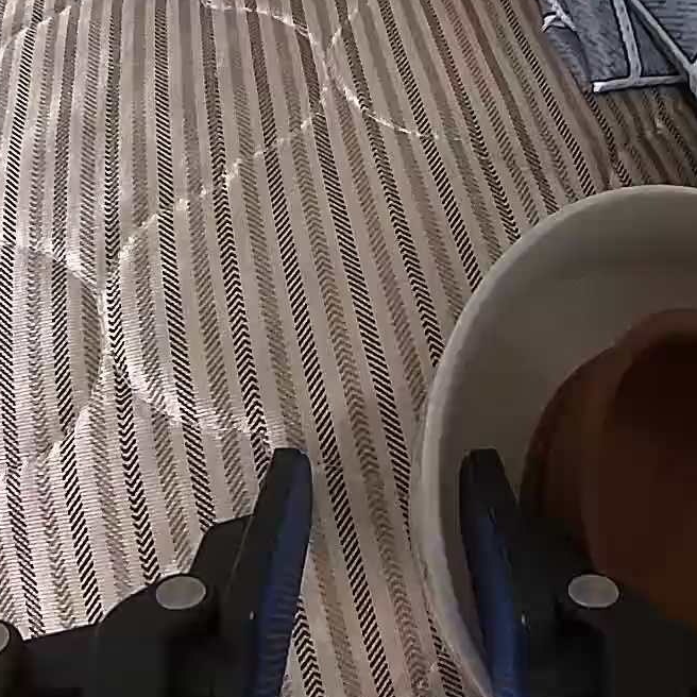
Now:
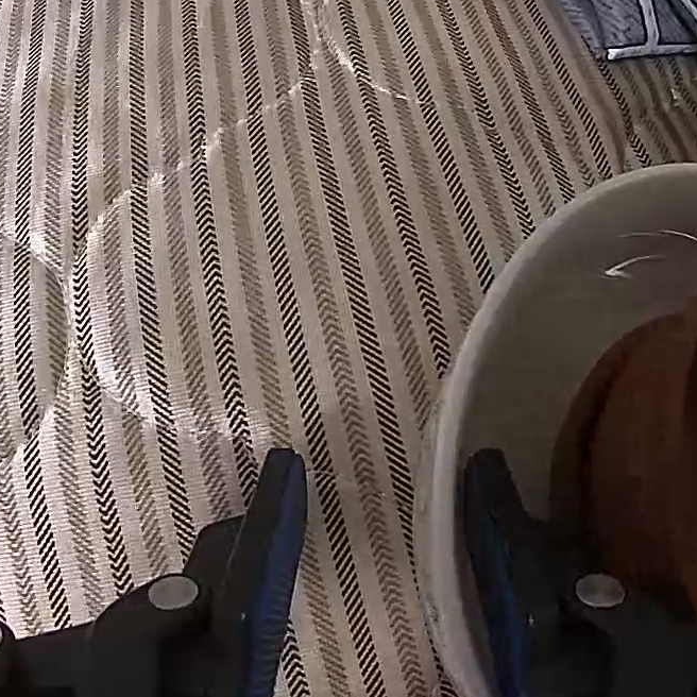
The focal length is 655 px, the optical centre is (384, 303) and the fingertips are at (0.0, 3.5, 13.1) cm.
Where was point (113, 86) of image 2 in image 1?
[140, 119]
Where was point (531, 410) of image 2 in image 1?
[515, 405]
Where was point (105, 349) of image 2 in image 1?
[136, 355]
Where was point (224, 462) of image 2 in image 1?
[243, 456]
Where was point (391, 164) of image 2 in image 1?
[393, 191]
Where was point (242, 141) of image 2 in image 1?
[259, 171]
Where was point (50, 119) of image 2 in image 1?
[83, 148]
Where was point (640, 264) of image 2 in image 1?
[612, 279]
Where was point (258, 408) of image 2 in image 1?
[274, 408]
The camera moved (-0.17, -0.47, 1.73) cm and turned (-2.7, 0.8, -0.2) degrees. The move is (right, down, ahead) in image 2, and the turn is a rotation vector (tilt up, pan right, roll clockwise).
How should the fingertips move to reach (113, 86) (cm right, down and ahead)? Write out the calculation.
Match in image 1: (140, 119)
Lens distortion: too large to triangulate
Depth by eye ≈ 16.2 cm
Right of the camera ≈ -7.5 cm
Down from the camera ≈ -6.0 cm
Offset = (right, down, depth) − fingertips = (-7.5, -6.0, 16.2) − (0.0, 3.5, 13.1) = (-7.5, -9.5, 3.1) cm
Between the fingers? no
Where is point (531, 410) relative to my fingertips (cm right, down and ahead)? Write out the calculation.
Match in image 1: (515, 405)
Lens distortion: small
Corrected for the turn = (515, 405) rotated by (2.7, -0.8, 0.2) degrees = (504, 374)
Parallax in y = 374 − 410 = -36 px
Pixels from centre = 374 − 303 = 71 px
Depth = (focal length × move down − pixels from centre × move ahead) / parallax = (655 × (-0.47) − 71 × 1.73) / (-36) = (-307.85 − 122.83) / (-36) = -430.68 / (-36) = 12.0 cm
Right of the camera = (x − centre x) × depth / focal length = (531 − 384) × 12.0 / 655 = 2.7 cm
Down from the camera = (y − centre y) × depth / focal length = (410 − 303) × 12.0 / 655 = 2.0 cm
Offset = (right, down, depth) − fingertips = (2.7, 2.0, 12.0) − (0.0, 3.5, 13.1) = (2.7, -1.5, -1.1) cm
Between the fingers? maybe
